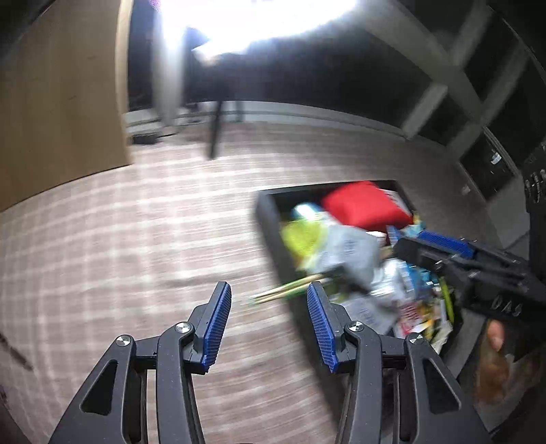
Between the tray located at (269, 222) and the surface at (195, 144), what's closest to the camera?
The tray located at (269, 222)
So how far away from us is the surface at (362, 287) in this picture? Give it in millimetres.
218 mm
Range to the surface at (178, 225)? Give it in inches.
10.7 in
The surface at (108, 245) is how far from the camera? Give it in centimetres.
22.3 cm
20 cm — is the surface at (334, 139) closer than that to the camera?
No
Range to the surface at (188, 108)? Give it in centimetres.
38.1 cm
